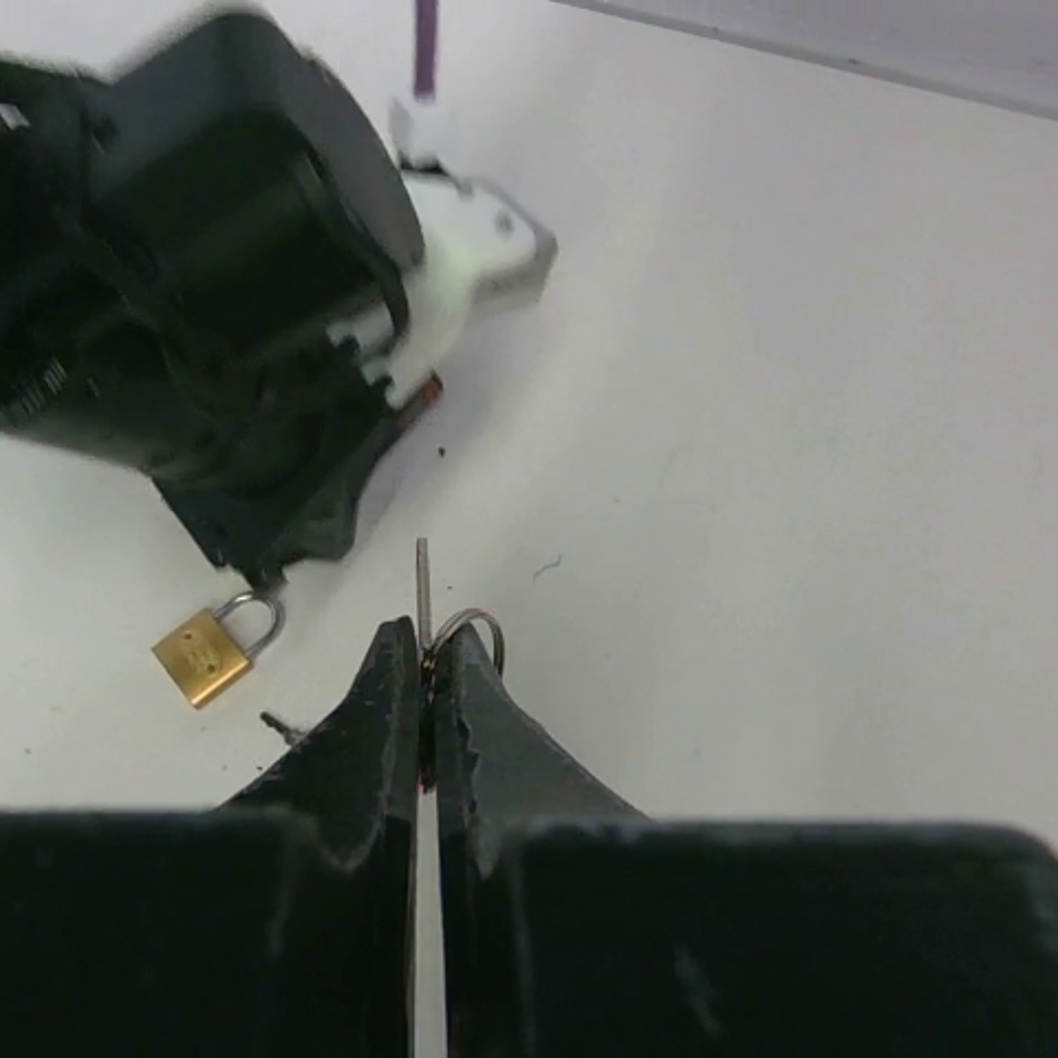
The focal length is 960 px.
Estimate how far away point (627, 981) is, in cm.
3.1
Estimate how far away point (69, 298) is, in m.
0.214
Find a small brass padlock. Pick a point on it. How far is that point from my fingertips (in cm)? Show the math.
Where the fingertips would meet: pixel (430, 640), depth ≈ 15.0 cm
Small brass padlock: pixel (201, 655), depth ≈ 43.0 cm
Ahead = object depth − fingertip depth = 43.0 − 15.0 = 28.0 cm
Right of the fingertips ≈ -10.6 cm
Down from the fingertips ≈ 3.9 cm
Distance = √(ahead² + right² + down²) = √(28.0² + (-10.6)² + 3.9²) = 30.2 cm
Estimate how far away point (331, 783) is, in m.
0.084
